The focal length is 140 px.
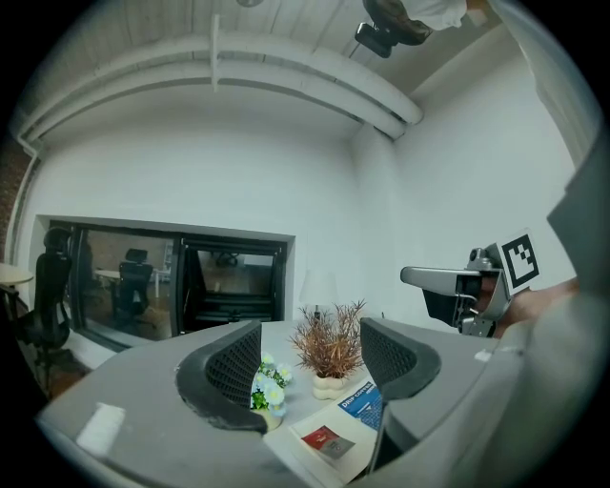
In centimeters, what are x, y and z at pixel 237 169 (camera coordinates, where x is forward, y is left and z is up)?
(94.4, 50.9, 56.6)

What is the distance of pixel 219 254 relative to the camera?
1.186 m

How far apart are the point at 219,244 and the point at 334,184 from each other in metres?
1.099

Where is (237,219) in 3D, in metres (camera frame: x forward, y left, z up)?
(0.902, 0.456, 0.168)

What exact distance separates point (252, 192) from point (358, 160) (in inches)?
41.51

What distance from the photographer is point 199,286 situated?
114.1 centimetres

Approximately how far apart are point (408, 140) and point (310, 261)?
4.398 feet

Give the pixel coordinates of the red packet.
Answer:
(326, 442)

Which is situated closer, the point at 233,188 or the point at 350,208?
the point at 233,188

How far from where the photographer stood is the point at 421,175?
0.850 meters

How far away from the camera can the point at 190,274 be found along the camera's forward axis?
1067 mm

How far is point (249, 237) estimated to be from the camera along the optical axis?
1094 mm

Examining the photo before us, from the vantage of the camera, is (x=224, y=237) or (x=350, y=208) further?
(x=350, y=208)

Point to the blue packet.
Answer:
(368, 404)

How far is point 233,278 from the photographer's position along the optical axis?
124.6 cm

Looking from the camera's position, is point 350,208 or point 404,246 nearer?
point 404,246

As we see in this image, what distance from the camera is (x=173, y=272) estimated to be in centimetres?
88.8

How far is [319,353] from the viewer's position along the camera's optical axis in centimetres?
26.8

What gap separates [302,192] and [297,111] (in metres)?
0.861
